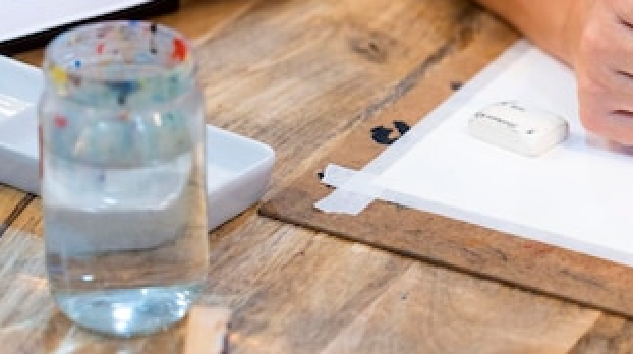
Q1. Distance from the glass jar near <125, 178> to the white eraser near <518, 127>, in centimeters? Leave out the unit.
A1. 23.2

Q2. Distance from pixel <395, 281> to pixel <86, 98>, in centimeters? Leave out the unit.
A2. 16.2

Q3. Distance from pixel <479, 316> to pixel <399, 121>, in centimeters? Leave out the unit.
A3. 17.4

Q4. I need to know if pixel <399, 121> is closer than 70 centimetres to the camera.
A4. nope

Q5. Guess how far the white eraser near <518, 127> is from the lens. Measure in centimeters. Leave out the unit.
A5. 122.4

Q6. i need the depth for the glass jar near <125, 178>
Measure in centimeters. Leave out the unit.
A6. 104.8

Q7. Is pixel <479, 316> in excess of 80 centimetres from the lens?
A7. yep

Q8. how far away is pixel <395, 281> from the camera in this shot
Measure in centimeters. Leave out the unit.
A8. 111.8

